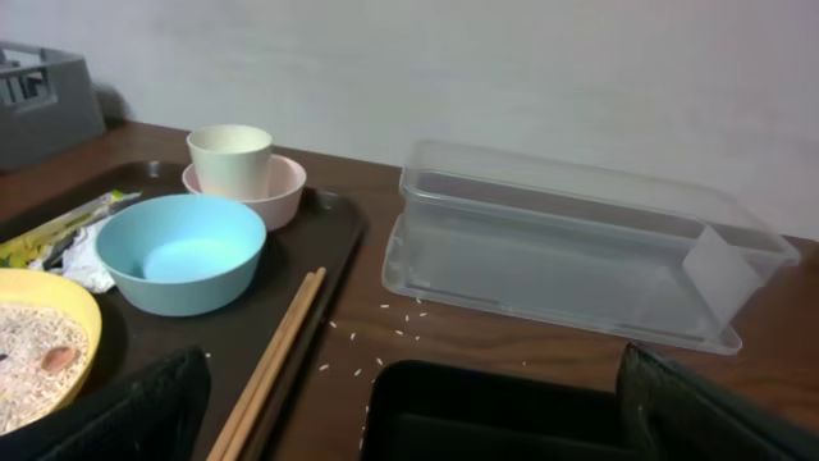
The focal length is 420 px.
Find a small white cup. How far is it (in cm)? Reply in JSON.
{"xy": [223, 174], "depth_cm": 37.4}
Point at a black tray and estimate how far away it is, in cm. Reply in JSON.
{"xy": [314, 243], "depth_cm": 41.6}
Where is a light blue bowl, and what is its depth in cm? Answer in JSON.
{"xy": [181, 243], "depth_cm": 36.1}
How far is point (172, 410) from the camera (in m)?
0.081
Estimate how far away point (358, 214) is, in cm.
47.0
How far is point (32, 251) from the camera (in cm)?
32.5
